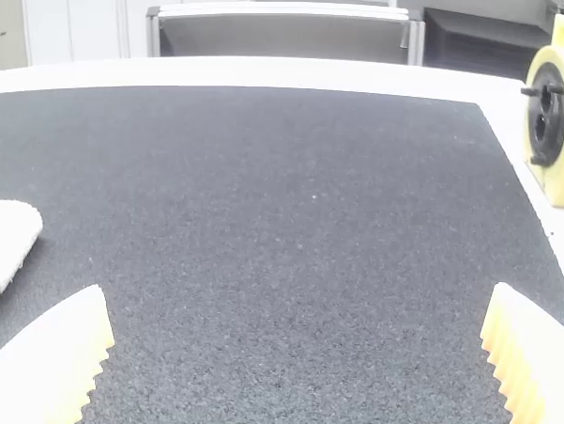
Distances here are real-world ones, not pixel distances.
The vector from point (235,53) to point (34,158) has a length of 93.5 centimetres.
Along the camera's viewing axis, point (251,142) is 65.9 centimetres out.
Comparing how far point (457,283) and point (235,53) are from the camera, the farther is point (235,53).
Between point (141,180) and point (447,147), the lens is nearest to point (141,180).
The z-distance from the camera to point (238,21) is 139.7 centimetres.
distance from point (238,21) to point (141,180) is roughly 97.1 centimetres
